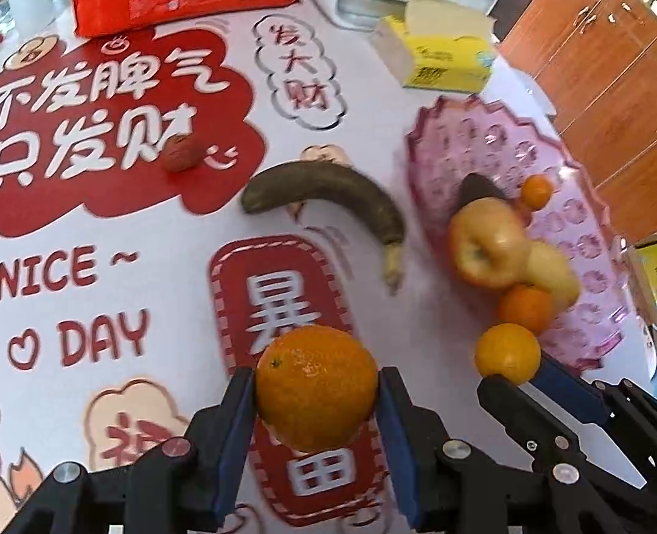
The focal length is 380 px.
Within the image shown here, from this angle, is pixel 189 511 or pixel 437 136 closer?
pixel 189 511

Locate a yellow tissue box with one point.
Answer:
(437,52)

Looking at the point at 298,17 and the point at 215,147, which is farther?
the point at 298,17

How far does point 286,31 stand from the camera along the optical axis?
1.318 ft

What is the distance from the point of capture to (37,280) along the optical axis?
0.217 m

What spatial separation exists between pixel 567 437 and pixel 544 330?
0.488 ft

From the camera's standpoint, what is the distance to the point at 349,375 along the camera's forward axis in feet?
0.346

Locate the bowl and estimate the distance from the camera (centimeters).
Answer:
(581, 224), 34.7 centimeters

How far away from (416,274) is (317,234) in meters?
0.089

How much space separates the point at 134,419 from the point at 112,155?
216 millimetres

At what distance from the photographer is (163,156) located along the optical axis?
0.268 meters

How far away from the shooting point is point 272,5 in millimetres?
411

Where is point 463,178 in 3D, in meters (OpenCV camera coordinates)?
(0.126, -0.083, 0.326)

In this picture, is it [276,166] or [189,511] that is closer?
[189,511]

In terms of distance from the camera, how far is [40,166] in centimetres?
25.0

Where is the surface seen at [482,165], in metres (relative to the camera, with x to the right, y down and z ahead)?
(0.160, -0.106, 0.358)

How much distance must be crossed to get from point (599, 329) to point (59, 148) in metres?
0.519

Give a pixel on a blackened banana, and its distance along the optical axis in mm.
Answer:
(343, 202), 299 mm

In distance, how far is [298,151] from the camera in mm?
325

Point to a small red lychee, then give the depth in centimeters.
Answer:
(182, 155), 27.0 centimeters

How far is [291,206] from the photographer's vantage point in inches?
11.82
